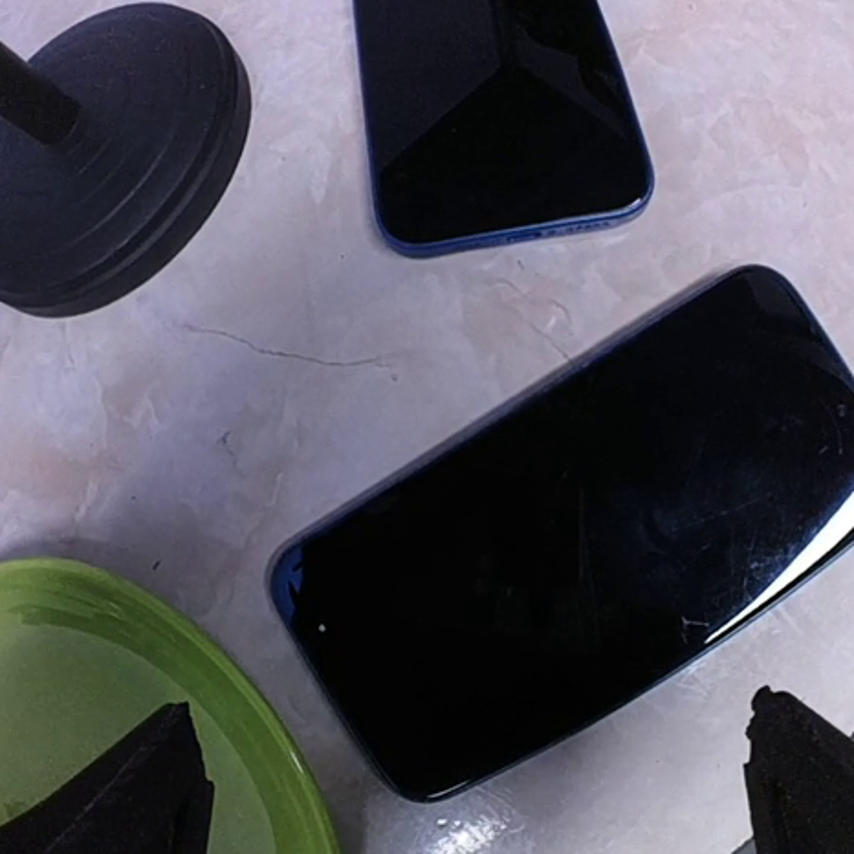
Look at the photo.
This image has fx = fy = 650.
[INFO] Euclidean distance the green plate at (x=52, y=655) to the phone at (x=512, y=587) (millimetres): 130
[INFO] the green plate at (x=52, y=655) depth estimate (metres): 0.15
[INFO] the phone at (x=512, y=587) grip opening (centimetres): 7
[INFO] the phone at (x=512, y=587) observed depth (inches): 6
